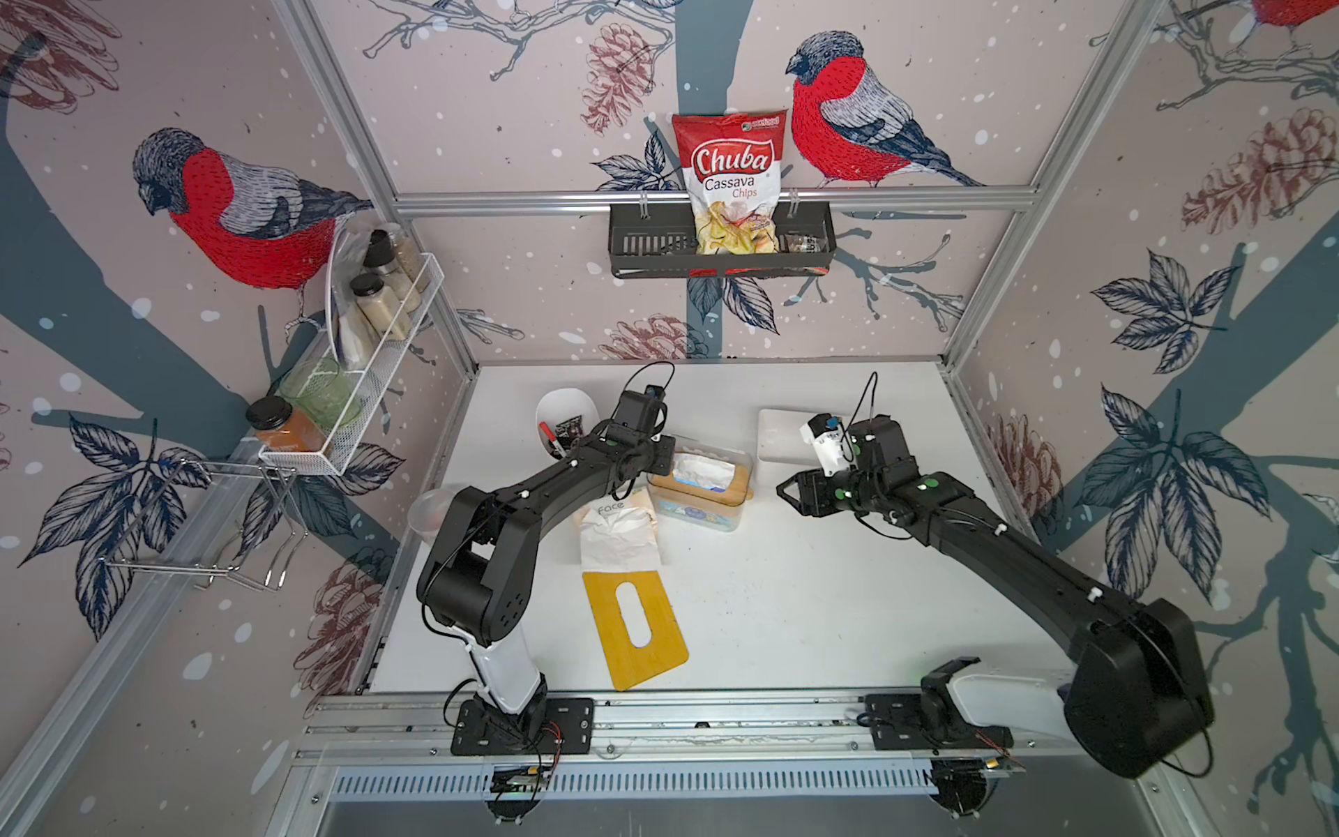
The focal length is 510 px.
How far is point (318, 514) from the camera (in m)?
0.791
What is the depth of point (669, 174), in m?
0.952
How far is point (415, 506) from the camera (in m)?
0.888
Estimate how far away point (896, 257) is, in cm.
110.0
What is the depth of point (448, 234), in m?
1.015
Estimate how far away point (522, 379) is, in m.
1.228
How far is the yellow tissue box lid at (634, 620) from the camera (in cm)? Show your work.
Edge pixels: (595, 634), (673, 607)
Real size ≈ 13.3 cm
Apparent size = sqrt((673 - 595)^2 + (634 - 607)^2) = 83 px
Distance from the camera = focal length * real size / apparent size = 510 * 13.3 / 83 = 81.7 cm
